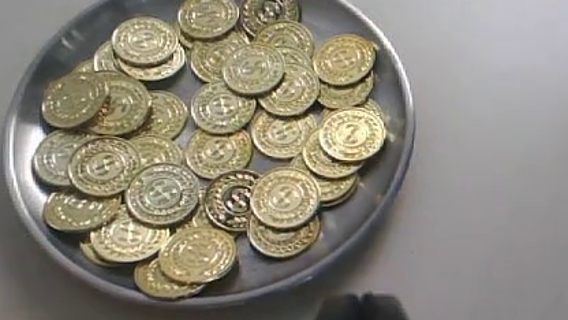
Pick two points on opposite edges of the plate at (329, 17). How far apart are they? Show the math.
True span ≈ 19.7 cm
Edges: (4, 138), (413, 138)
Span in pixels = 413 - 4 = 409 px
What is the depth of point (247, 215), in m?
0.32
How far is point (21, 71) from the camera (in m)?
0.36
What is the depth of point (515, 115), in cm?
35.6
